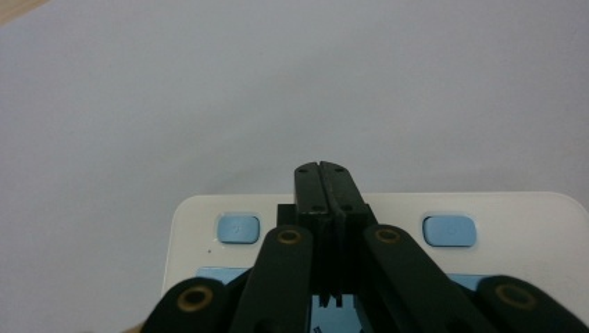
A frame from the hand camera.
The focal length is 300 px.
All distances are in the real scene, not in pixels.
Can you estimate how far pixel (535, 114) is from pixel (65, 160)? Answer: about 0.279 m
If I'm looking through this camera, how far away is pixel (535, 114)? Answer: about 0.158 m
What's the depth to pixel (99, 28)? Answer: about 0.231 m
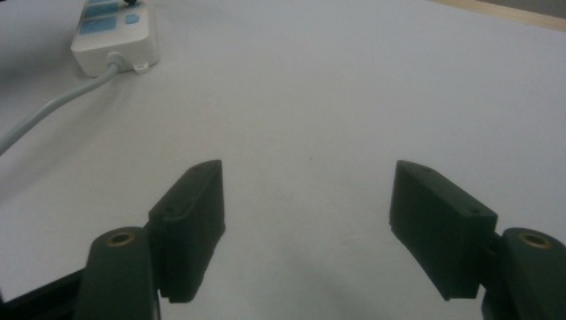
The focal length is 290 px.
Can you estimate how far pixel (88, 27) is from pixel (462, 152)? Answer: about 0.345 m
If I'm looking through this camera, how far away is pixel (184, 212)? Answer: about 0.066 m
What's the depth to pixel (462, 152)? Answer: about 0.199 m
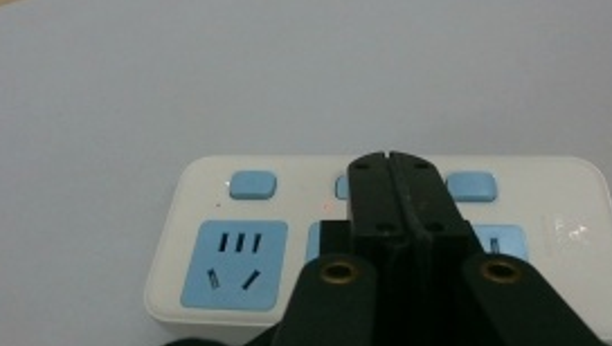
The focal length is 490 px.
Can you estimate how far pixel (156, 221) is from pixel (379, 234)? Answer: about 0.174 m
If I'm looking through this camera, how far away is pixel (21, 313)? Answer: about 0.217 m
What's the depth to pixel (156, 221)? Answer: about 0.234 m
